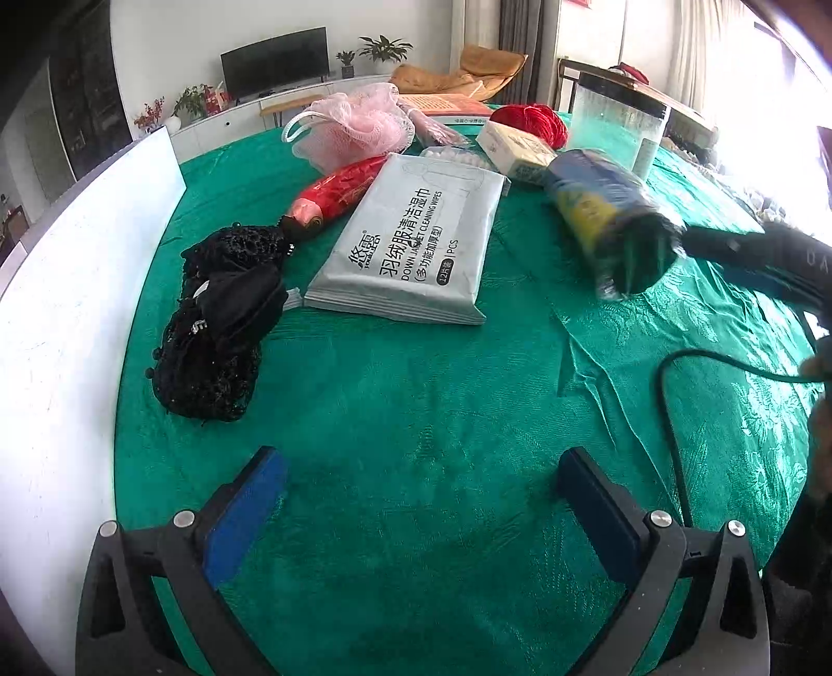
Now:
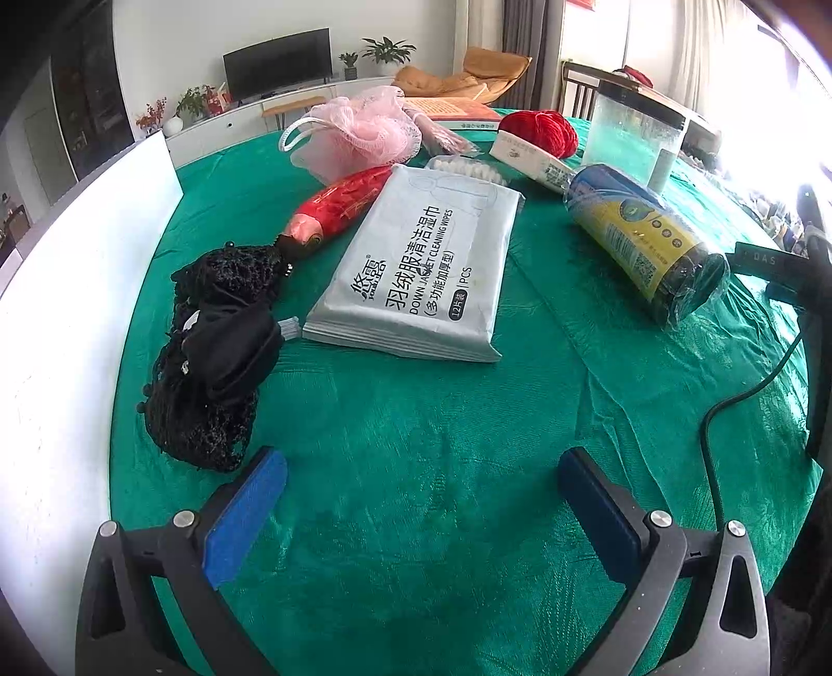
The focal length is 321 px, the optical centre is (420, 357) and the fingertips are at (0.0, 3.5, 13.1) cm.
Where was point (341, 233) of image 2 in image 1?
[339, 217]
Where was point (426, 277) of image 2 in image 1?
[416, 248]
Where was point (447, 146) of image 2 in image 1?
[440, 138]
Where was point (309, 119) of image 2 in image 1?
[309, 113]
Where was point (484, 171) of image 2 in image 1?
[473, 160]
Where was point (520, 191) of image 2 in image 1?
[506, 175]
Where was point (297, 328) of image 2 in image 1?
[298, 298]
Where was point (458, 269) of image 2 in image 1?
[446, 241]
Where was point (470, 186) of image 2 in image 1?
[459, 171]
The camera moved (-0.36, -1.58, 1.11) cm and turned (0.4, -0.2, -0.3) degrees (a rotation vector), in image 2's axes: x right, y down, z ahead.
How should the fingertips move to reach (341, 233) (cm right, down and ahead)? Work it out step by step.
Match in image 1: (339, 217)
Lens distortion: too large to triangulate
Depth by eye ≈ 19.6 cm
Right of the camera ≈ -5.2 cm
Down from the camera ≈ -8.2 cm
Offset = (right, down, depth) - fingertips = (-5.2, -8.2, 19.6) - (0.0, 3.5, 13.1) = (-5.2, -11.7, 6.5) cm
Between the fingers? no
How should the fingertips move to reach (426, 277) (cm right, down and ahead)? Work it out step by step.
Match in image 1: (416, 248)
Lens distortion: too large to triangulate
Depth by eye ≈ 13.9 cm
Right of the camera = (x - centre x) · depth / focal length = (426 - 420) · 13.9 / 321 = 0.3 cm
Down from the camera = (y - centre y) · depth / focal length = (277 - 357) · 13.9 / 321 = -3.5 cm
Offset = (right, down, depth) - fingertips = (0.3, -3.5, 13.9) - (0.0, 3.5, 13.1) = (0.3, -7.0, 0.8) cm
Between the fingers? no
